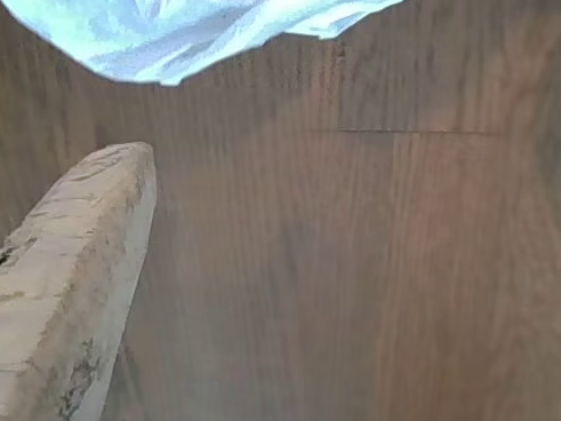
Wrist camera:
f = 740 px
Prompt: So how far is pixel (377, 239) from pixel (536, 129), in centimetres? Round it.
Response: 14 cm

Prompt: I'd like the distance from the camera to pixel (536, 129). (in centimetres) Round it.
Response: 48 cm

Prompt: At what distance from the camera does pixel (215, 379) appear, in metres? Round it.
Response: 0.62 m

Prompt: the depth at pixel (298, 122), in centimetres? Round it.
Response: 50 cm

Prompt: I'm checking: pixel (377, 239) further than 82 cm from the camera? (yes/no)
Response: no

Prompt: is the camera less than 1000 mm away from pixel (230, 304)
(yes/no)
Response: yes

